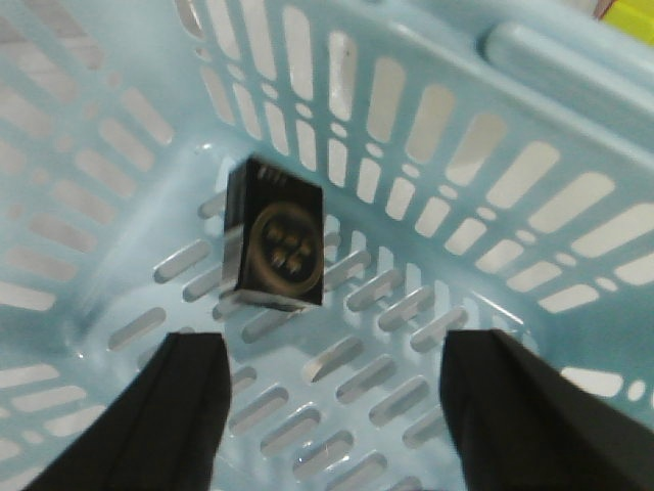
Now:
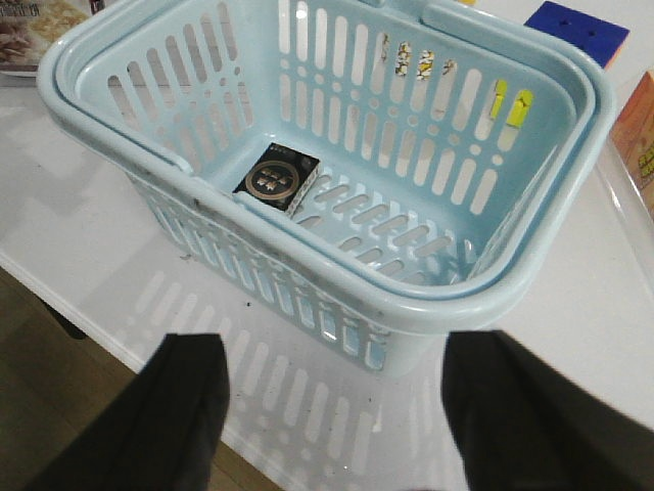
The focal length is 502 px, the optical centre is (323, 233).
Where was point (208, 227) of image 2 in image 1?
out of view
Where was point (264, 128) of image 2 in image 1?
[193, 133]
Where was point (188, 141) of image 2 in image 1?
[52, 222]
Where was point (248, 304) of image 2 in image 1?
hidden
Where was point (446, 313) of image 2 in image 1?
out of view
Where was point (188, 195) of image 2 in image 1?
out of view
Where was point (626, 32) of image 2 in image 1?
out of view
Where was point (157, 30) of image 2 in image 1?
out of view
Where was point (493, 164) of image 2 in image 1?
[594, 280]
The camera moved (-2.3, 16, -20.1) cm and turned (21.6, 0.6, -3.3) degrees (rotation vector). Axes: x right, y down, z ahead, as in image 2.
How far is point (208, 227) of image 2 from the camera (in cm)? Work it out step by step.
In image 1: out of view, so can't triangulate
Depth: about 34.4 cm
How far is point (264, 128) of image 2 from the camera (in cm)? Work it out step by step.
In image 1: (193, 133)
Lens distortion: small
Without the rotation = (193, 133) rotated by (-21.6, -0.6, 3.3) degrees = (189, 317)
Parallax in y = 317 - 128 = 189 px
Pixels from centre = 317 - 233 = 84 px
Depth = (focal length * move down - pixels from centre * move ahead) / parallax = (502 * 16 - 84 * (-20.1)) / 189 = (8032 - (-1688.4)) / 189 = 9720.4 / 189 = 51.4 cm
